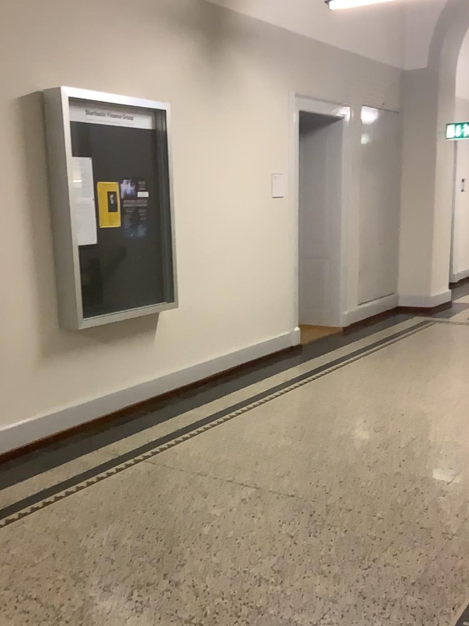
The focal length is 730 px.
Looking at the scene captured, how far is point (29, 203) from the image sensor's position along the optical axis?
4.45m

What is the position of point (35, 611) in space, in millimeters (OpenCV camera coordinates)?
(-744, 1119, 2673)

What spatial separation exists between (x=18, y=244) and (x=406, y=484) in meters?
2.64

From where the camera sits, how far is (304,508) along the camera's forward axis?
3.60m

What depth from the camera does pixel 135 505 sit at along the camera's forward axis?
364 cm

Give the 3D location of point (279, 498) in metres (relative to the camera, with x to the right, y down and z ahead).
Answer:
(0.23, 0.95, 3.73)

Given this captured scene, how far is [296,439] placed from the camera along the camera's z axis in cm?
462

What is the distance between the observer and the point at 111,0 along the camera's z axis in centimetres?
496

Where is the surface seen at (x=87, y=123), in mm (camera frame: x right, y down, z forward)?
(-982, -1261, 4897)

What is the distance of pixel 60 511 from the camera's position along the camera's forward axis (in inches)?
140

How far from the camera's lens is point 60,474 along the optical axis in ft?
13.3

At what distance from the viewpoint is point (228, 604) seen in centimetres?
273

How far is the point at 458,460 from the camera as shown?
13.9 ft
